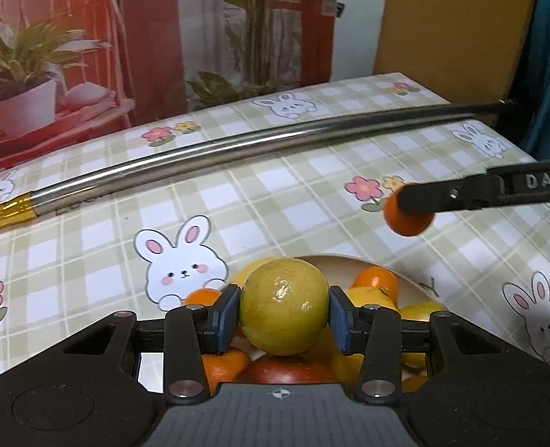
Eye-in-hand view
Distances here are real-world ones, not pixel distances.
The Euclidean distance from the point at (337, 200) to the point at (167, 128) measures 255 millimetres.
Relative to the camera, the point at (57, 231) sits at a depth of 275 millimetres.
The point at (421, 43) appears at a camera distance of 527 millimetres.
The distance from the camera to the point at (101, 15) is 410 millimetres.
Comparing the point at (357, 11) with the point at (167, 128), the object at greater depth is the point at (357, 11).
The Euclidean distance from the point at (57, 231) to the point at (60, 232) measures 5 millimetres.
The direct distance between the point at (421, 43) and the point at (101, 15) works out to 597 millimetres.
